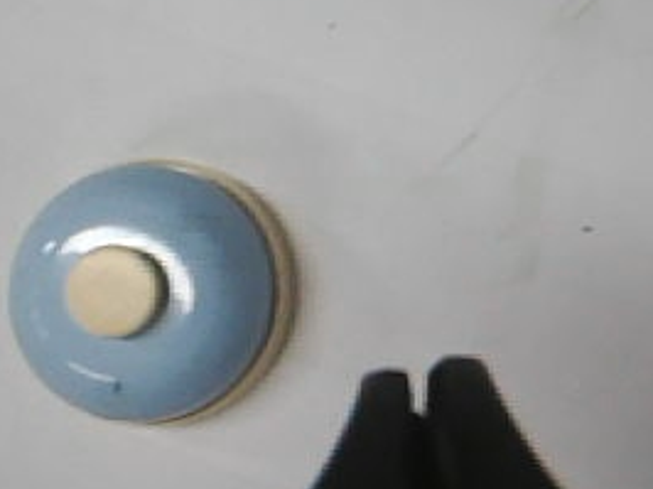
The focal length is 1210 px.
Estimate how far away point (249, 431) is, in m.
0.290
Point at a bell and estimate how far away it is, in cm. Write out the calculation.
Location: (148, 291)
Edge pixels: (11, 292), (293, 292)
Size in pixels = 293 - 11 = 282 px
Actual size: about 6.4 cm
Depth = focal length * actual size / size in pixels = 1210 * 6.4 / 282 = 27.5 cm
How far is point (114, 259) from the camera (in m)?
0.258
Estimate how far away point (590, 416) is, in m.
0.285
